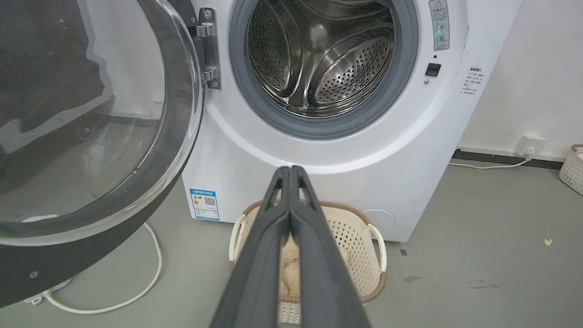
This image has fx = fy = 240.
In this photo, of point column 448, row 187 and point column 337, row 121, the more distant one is point column 448, row 187.
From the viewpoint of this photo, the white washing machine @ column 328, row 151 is 54.4 centimeters away.
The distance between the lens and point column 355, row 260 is 59.0 centimeters.
